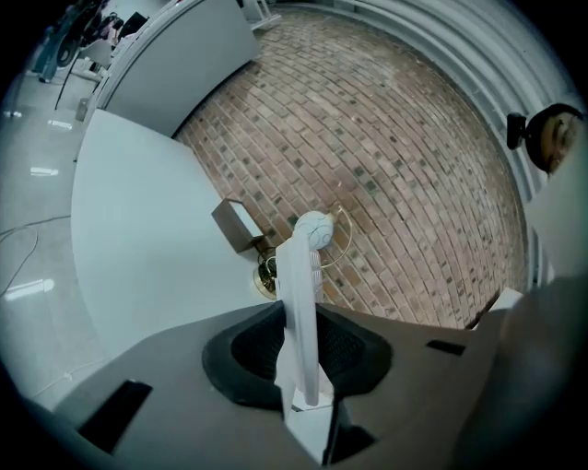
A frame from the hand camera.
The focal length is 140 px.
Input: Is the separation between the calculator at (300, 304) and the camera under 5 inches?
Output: Yes.
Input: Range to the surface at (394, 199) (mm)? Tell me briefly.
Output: Looking through the camera, the surface at (394, 199) is about 509 millimeters away.
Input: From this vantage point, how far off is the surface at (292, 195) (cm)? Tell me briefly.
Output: Seen from the camera, the surface at (292, 195) lies at a depth of 59.5 centimeters.
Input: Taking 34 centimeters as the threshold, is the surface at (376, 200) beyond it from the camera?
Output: Yes.
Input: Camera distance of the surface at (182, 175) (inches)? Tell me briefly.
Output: In camera coordinates, the surface at (182, 175) has a depth of 19.1 inches.
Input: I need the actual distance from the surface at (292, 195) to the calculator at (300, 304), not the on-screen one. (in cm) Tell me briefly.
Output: The surface at (292, 195) and the calculator at (300, 304) sit about 55.8 centimeters from each other.
